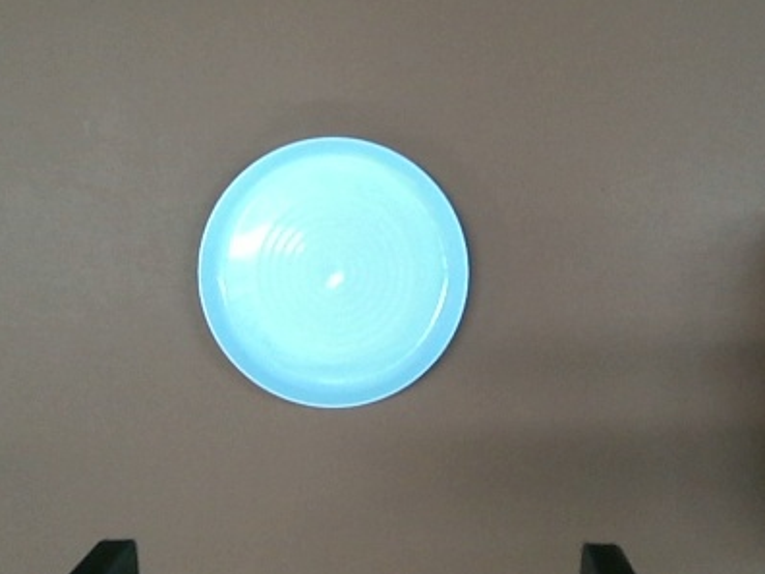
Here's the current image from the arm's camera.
- width across the light blue plate: 7.3in.
